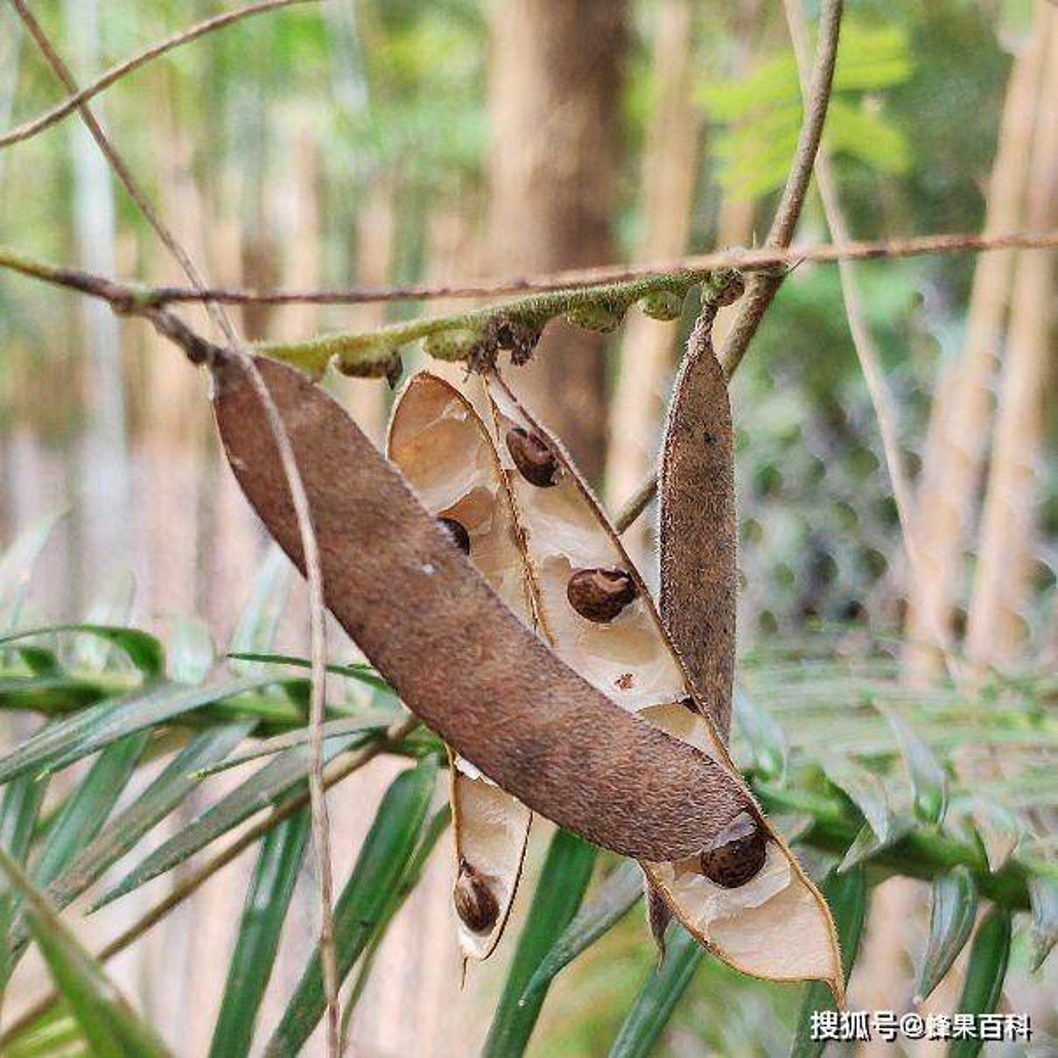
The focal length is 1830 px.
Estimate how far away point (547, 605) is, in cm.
13.9
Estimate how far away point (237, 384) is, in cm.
11.5
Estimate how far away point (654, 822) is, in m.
0.121
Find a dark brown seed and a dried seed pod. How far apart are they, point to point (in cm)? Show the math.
Dark brown seed: at (734, 852), depth ≈ 12.9 cm
Dried seed pod: at (659, 699), depth ≈ 13.2 cm
Gap across the image ≈ 1.2 cm
Depth gap = 13.2 - 12.9 = 0.3 cm
Straight-line distance = sqrt(gap across the image^2 + depth gap^2) = sqrt(1.2^2 + 0.3^2) = 1.2 cm
